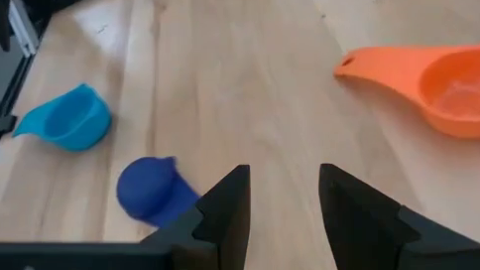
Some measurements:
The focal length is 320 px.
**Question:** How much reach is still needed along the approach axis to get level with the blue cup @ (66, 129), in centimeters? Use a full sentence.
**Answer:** Depth-wise, along the approach, the blue cup @ (66, 129) lies in front of the fingers by 21.5 centimeters.

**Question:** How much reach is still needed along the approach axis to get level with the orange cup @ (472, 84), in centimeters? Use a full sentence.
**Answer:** Depth-wise, along the approach, the orange cup @ (472, 84) lies in front of the fingers by 10.7 centimeters.

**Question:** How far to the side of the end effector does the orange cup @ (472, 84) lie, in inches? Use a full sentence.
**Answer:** The lateral offset of the orange cup @ (472, 84) from the gripper fingertips is 5.2 inches to the right.

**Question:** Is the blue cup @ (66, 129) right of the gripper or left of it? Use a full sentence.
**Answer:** To bring the tool in line with the blue cup @ (66, 129), nudge it left.

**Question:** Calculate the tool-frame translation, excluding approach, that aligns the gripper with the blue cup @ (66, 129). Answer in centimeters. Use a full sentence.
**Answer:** It's 20.6 centimeters to the left and 6.9 centimeters down in the gripper's frame.

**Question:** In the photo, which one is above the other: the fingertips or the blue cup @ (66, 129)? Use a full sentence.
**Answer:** The blue cup @ (66, 129) appears above the fingertips in the photo.

